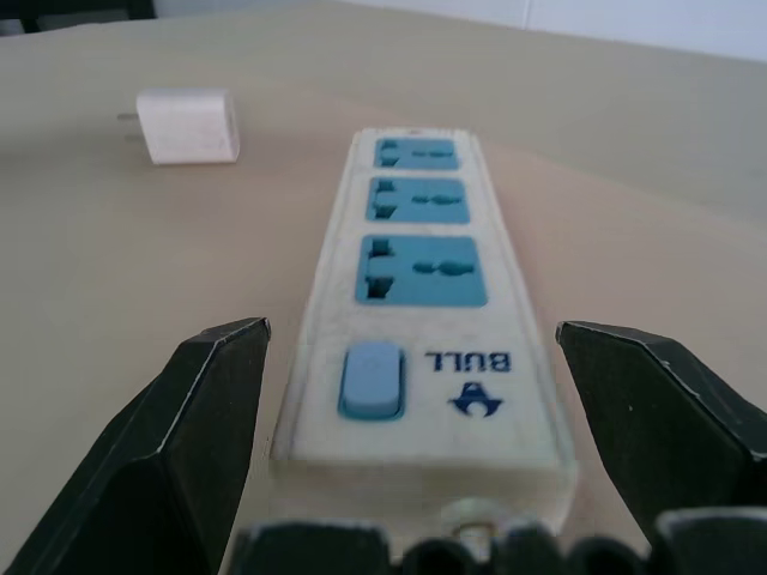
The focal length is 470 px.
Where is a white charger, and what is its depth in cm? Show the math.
Pixel: (189, 126)
Edge pixels: (141, 127), (235, 124)
Apparent span = sqrt((235 - 141)**2 + (127 - 124)**2) = 94 px
Physical span ~ 4.9 cm
Distance = focal length * physical span / apparent span = 470 * 4.9 / 94 = 24.5 cm
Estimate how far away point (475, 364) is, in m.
0.104
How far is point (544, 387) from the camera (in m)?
0.099
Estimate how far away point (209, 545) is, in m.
0.065
